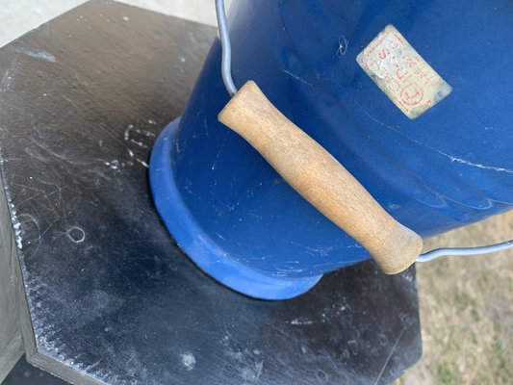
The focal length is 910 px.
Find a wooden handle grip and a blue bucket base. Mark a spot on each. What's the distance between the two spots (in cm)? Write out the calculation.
Wooden handle grip: at (320, 179), depth ≈ 39.4 cm
Blue bucket base: at (203, 240), depth ≈ 50.3 cm
Difference in the image plane ≈ 6.6 cm
Depth difference = 50.3 − 39.4 = 10.9 cm
Straight-line distance = √(difference in the image plane² + depth difference²) = √(6.6² + 10.9²) = 12.7 cm
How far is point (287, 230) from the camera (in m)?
0.454
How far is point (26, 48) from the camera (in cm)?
54.4
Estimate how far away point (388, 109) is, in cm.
38.3
